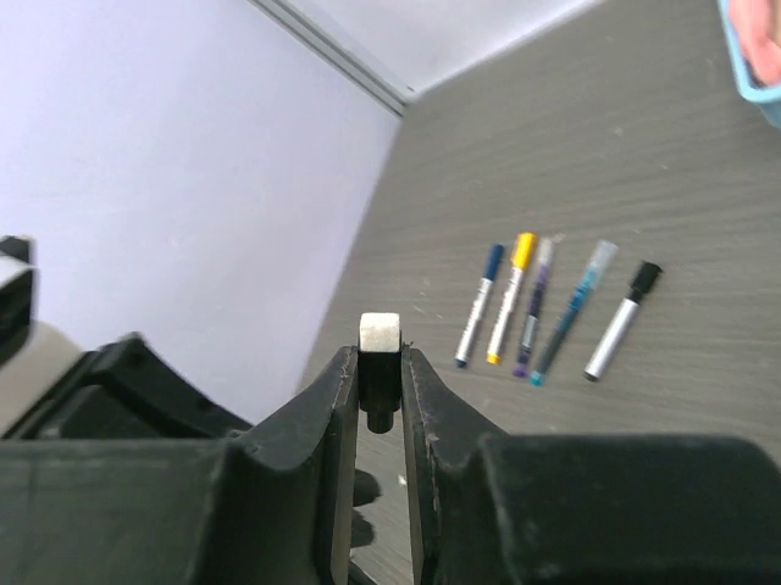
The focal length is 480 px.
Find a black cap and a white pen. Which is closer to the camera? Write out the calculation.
Black cap: pixel (647, 274), depth ≈ 36.9 cm
White pen: pixel (525, 244), depth ≈ 48.9 cm
Depths: 36.9 < 48.9
Answer: black cap
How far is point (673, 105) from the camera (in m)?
0.427
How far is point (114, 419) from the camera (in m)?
0.166
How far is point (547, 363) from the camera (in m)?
0.417
